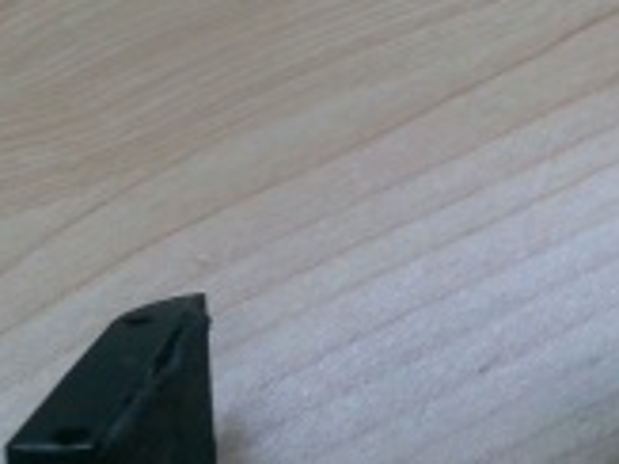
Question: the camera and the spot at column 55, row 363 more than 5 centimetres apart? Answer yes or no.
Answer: yes

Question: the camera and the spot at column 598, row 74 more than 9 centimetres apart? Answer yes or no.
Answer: yes

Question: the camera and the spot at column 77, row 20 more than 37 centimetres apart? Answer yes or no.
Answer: no

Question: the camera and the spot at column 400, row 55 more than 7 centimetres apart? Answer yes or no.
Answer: yes

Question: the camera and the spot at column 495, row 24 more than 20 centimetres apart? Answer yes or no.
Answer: no

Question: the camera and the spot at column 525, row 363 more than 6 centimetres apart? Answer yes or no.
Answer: yes

